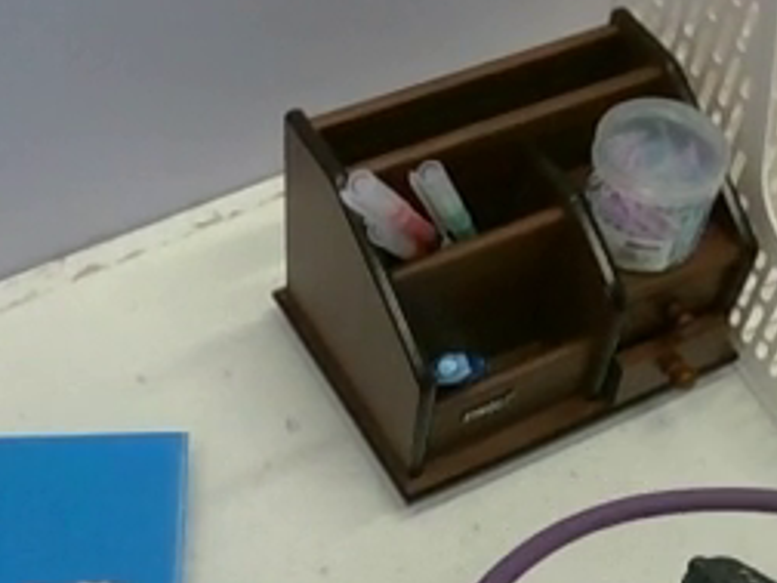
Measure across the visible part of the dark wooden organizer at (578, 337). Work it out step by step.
Real span ≈ 17.7 cm
Edges: (437, 81), (576, 428)
Span in pixels = sqrt((576 - 437)^2 + (428 - 81)^2) = 374 px
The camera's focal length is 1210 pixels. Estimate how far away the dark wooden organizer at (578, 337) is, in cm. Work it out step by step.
Depth = focal length * real span / span in pixels = 1210 * 17.7 / 374 = 57.3 cm
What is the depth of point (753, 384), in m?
0.62
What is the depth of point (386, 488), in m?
0.58
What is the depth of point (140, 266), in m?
0.66
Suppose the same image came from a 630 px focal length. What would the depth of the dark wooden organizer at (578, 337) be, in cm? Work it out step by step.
Depth = focal length * real span / span in pixels = 630 * 17.7 / 374 = 29.8 cm
